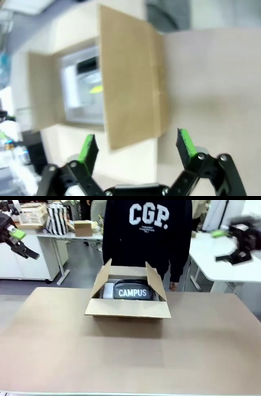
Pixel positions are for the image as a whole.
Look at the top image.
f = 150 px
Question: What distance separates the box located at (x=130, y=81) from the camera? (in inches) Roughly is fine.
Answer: That's 10 in.

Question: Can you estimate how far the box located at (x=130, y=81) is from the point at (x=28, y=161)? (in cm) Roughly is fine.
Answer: About 188 cm apart.

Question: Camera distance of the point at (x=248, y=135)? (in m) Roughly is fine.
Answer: Approximately 0.29 m.

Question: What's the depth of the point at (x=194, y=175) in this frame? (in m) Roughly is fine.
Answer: Maybe 0.08 m.

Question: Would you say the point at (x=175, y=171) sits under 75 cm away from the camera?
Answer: yes

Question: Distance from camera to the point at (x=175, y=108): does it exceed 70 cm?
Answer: no

